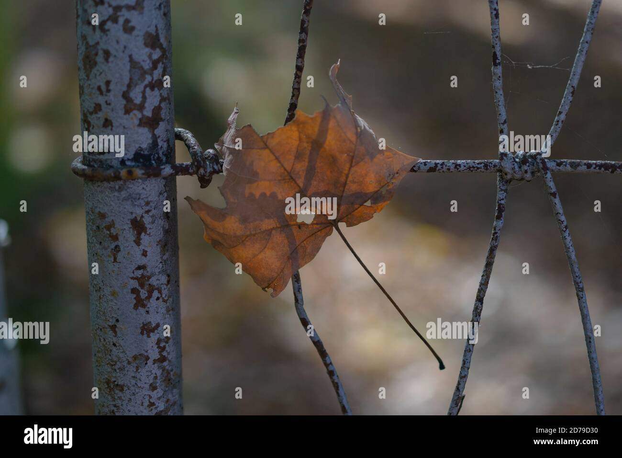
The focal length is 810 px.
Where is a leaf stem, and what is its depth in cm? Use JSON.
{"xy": [388, 296], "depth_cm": 34.9}
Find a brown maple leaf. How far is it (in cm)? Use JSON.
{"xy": [304, 172], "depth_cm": 34.5}
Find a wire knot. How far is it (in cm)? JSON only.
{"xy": [520, 165], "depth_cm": 35.0}
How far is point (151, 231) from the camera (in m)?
0.344
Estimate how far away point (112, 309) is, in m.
0.351
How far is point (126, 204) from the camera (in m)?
0.340
